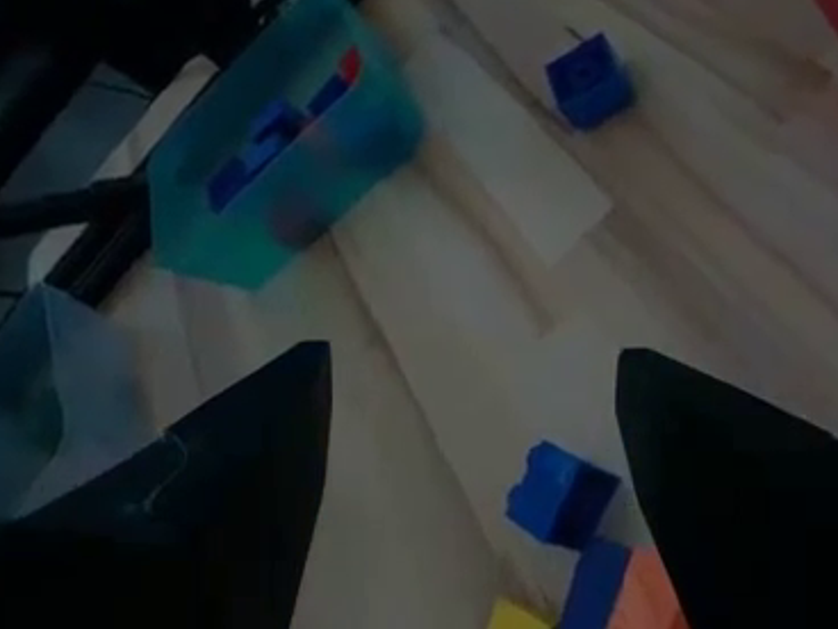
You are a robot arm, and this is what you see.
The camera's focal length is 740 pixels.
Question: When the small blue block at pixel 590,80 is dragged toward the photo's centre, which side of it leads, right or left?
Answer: left

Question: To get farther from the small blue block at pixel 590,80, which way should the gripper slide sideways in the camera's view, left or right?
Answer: left

